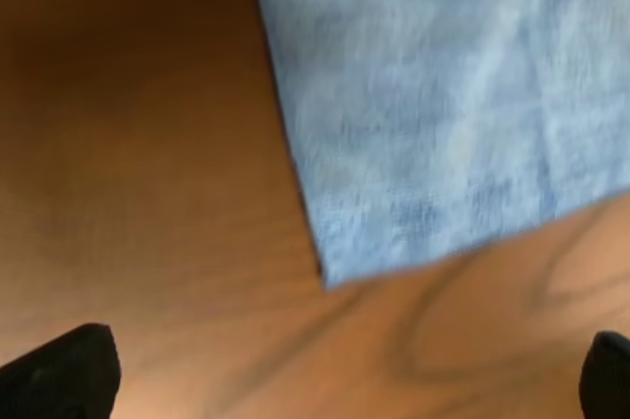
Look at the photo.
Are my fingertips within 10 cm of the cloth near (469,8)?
no
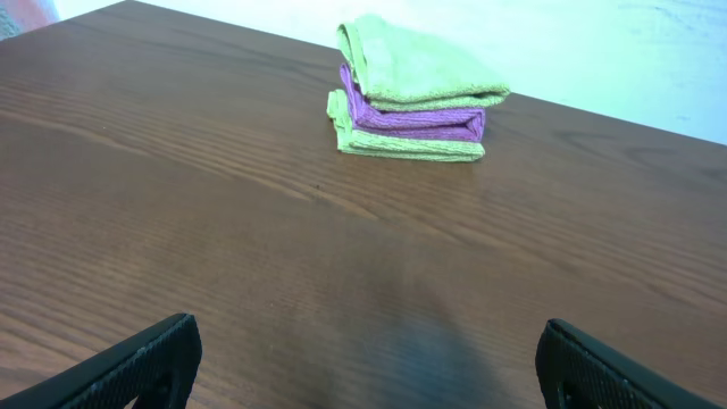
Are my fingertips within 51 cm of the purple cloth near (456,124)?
yes
